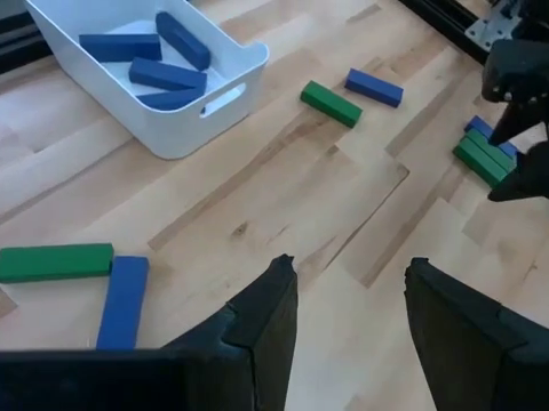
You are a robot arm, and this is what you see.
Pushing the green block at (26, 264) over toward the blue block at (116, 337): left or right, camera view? Right.
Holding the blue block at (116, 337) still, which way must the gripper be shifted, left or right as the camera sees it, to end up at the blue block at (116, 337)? Left.
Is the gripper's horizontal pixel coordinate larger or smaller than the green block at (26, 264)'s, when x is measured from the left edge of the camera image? Larger.
